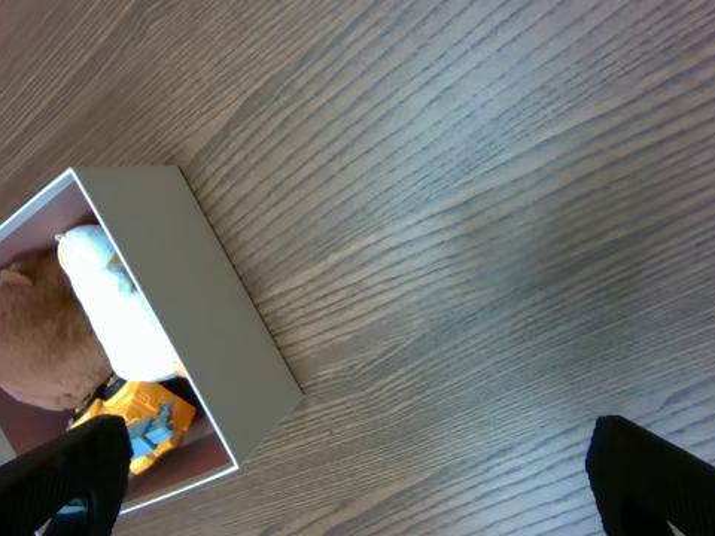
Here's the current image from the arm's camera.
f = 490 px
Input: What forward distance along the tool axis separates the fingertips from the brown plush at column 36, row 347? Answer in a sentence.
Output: Along where the gripper points, the separation between its tips and the brown plush at column 36, row 347 is 19.5 cm.
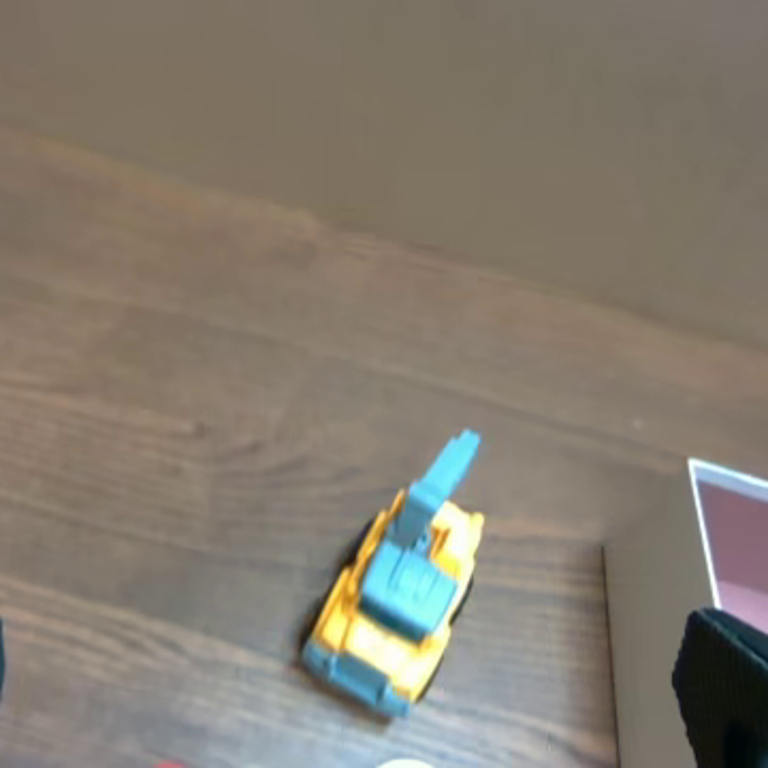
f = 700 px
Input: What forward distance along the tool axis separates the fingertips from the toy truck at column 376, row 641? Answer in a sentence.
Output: Along where the gripper points, the separation between its tips and the toy truck at column 376, row 641 is 15.3 cm.
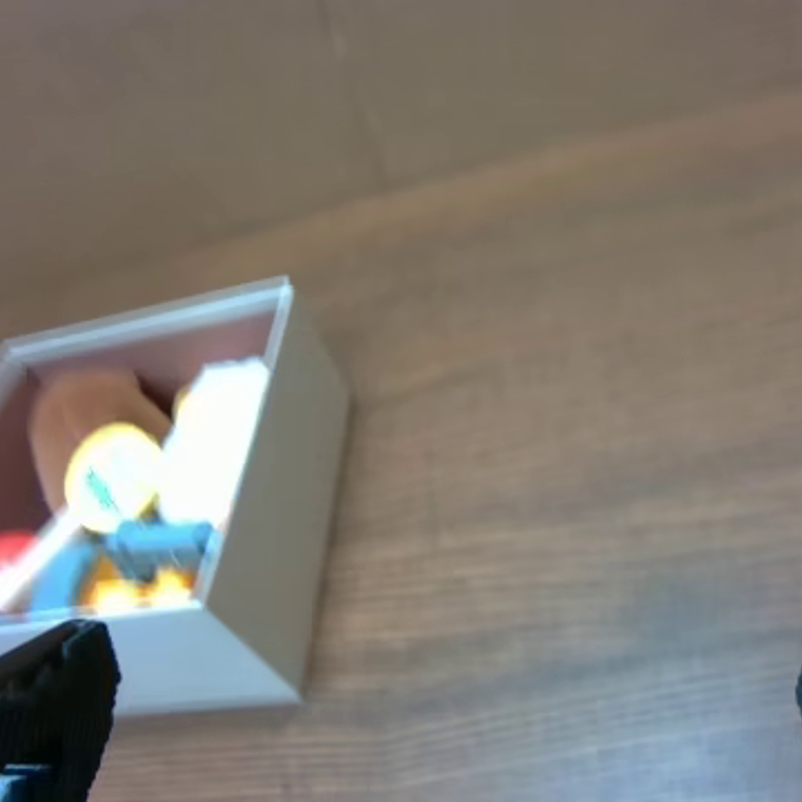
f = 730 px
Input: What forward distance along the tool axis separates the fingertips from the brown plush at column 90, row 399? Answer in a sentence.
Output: Along where the gripper points, the separation between its tips and the brown plush at column 90, row 399 is 28.2 cm.
